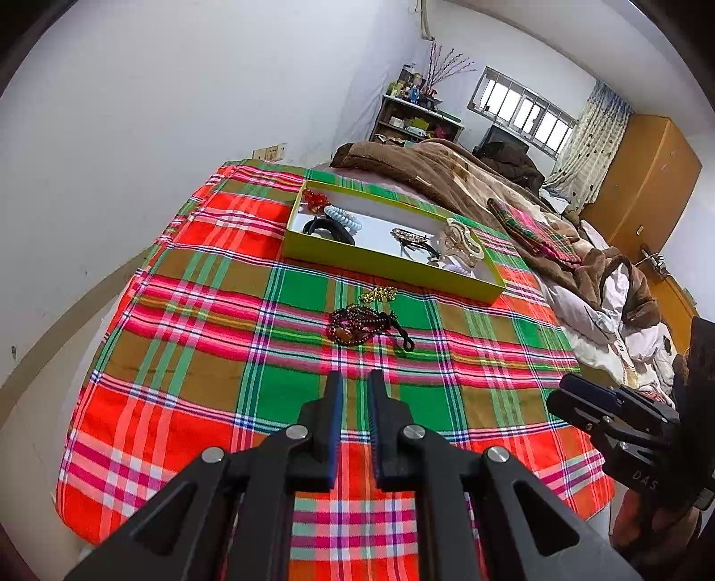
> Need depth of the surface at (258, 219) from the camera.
~31 centimetres
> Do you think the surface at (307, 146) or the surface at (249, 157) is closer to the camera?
The surface at (249, 157)
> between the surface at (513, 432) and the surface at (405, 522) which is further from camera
The surface at (513, 432)
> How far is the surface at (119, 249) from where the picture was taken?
~64 centimetres
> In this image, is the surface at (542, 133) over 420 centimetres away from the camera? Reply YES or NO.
NO
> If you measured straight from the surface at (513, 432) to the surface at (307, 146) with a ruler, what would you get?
~164 centimetres
